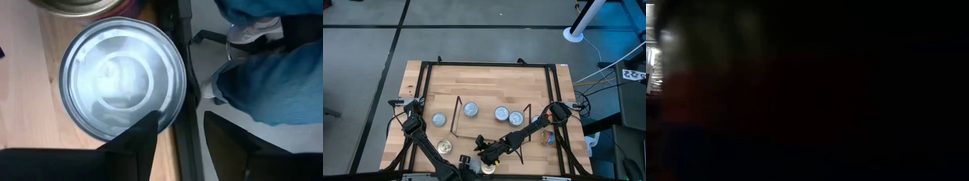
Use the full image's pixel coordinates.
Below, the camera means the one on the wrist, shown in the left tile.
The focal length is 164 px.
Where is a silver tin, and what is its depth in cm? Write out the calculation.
Position in the image: (121, 81)
Edge pixels: (59, 87), (184, 67)
Size in the image = √((184 - 59)² + (87 - 67)²) = 127 px
Real size ≈ 8.4 cm
Distance from the camera = focal length · real size / size in the image = 164 · 8.4 / 127 = 10.8 cm
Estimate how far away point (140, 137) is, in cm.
6.8
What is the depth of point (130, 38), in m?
0.11
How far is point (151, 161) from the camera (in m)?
0.09
